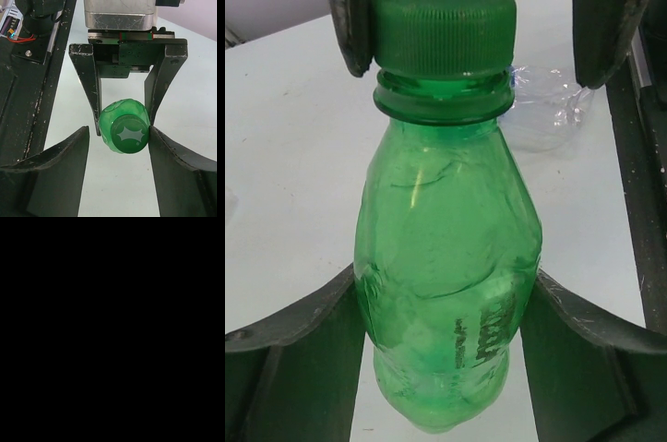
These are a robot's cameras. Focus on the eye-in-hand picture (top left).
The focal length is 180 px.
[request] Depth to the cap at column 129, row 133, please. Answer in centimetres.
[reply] About 13.5 centimetres.
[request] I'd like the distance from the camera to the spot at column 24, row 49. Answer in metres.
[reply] About 0.438 metres.
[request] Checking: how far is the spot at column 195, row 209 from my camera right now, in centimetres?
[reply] About 6.2 centimetres.
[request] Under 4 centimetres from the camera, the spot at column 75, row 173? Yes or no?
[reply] No.
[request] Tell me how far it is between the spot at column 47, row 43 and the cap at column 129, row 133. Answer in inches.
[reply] About 16.4 inches.
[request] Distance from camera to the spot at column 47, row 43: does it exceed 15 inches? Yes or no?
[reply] Yes.
